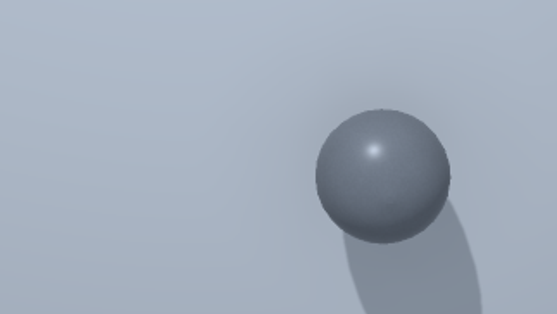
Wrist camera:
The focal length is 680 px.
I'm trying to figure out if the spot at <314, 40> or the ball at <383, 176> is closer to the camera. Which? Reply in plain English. In this photo, of the spot at <314, 40> and the ball at <383, 176>, the one closer to the camera is the ball at <383, 176>.
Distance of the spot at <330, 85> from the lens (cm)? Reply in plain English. In camera coordinates, the spot at <330, 85> has a depth of 21.4 cm.
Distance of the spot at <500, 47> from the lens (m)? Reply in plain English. The spot at <500, 47> sits 0.207 m from the camera.
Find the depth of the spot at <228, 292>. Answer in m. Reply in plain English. Along the camera's viewing axis, the spot at <228, 292> is 0.237 m out.
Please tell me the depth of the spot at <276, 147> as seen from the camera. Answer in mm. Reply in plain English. From the lens, the spot at <276, 147> is about 221 mm away.
